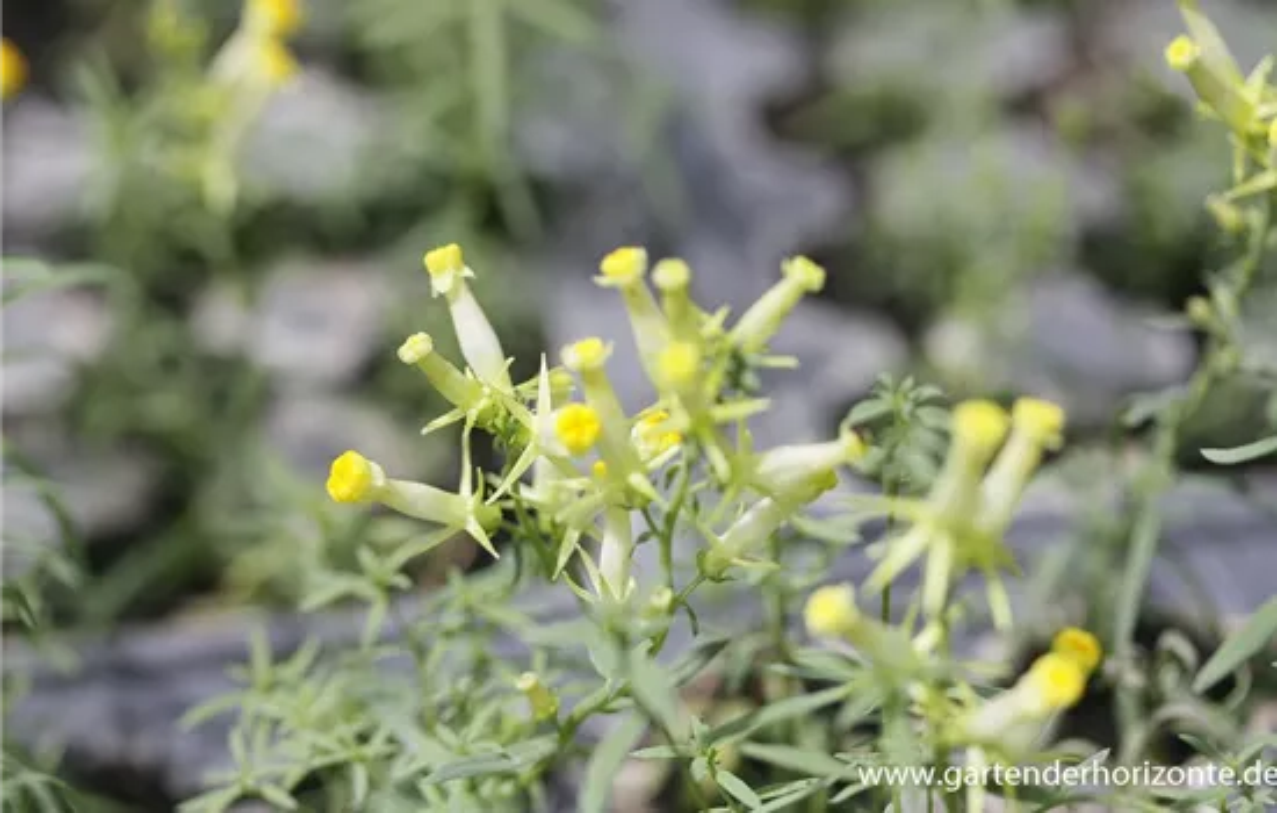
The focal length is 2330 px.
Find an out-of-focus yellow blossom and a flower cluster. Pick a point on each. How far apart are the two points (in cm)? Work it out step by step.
Out-of-focus yellow blossom: pixel (953, 516), depth ~ 21.2 cm
Flower cluster: pixel (597, 430), depth ~ 22.1 cm
Offset in the image plane ~ 3.3 cm
Depth offset = 22.1 - 21.2 = 0.9 cm
Total distance = sqrt(offset in the image plane**2 + depth offset**2) = sqrt(3.3**2 + 0.9**2) = 3.4 cm
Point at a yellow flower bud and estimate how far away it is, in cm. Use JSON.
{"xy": [776, 305], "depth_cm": 22.7}
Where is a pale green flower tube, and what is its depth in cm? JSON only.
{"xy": [467, 317], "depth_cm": 24.1}
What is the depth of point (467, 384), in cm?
23.5
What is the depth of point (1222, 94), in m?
0.255
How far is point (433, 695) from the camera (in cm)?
26.4
